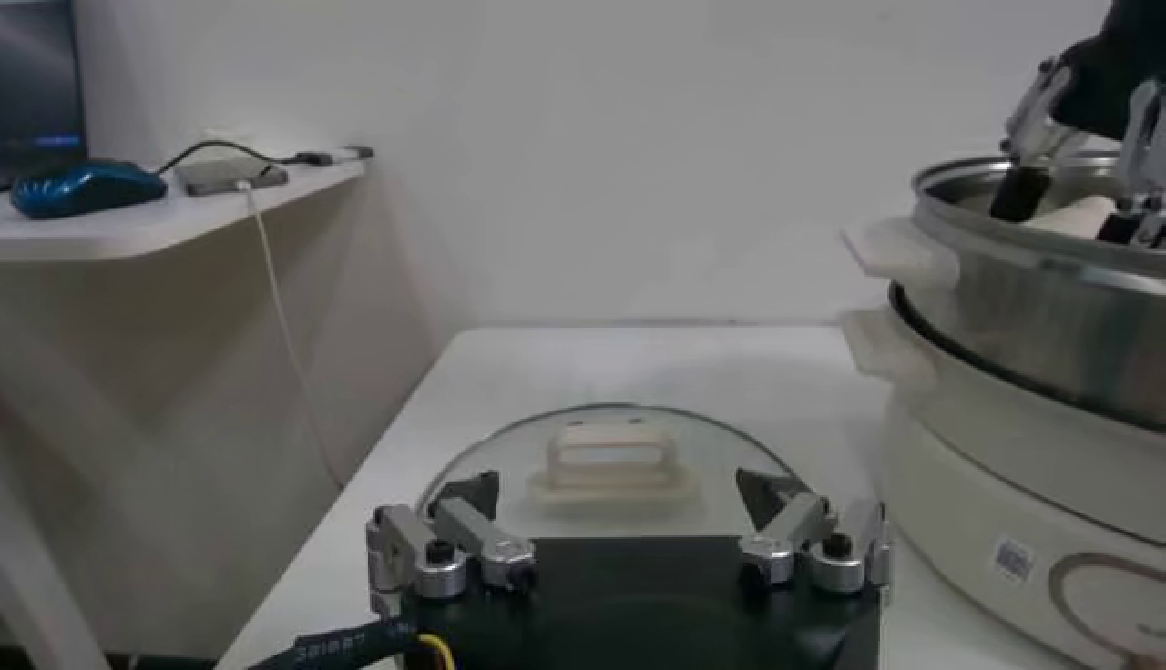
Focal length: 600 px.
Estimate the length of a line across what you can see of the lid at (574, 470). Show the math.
Physical size ≈ 27.1 cm
Endpoints: (445, 470), (789, 470)
Size in pixels = 789 − 445 = 344 px
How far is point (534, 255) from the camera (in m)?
0.713
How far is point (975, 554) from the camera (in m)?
0.321
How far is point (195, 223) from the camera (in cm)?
44.2
